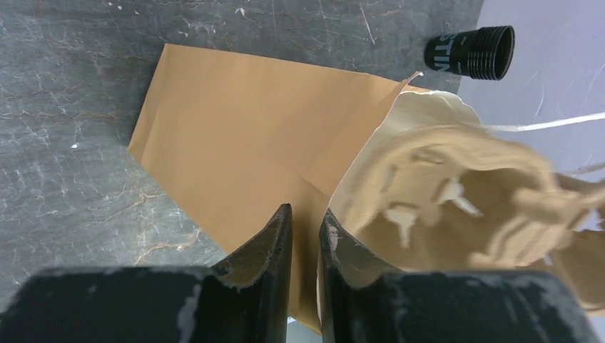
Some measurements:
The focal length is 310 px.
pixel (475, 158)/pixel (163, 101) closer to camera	Pixel (475, 158)
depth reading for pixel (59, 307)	3.1 centimetres
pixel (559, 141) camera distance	62.9 centimetres
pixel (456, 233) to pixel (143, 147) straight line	26.7 centimetres
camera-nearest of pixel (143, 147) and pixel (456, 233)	Pixel (456, 233)
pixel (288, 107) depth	16.8 centimetres
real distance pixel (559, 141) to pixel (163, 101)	73.8 centimetres
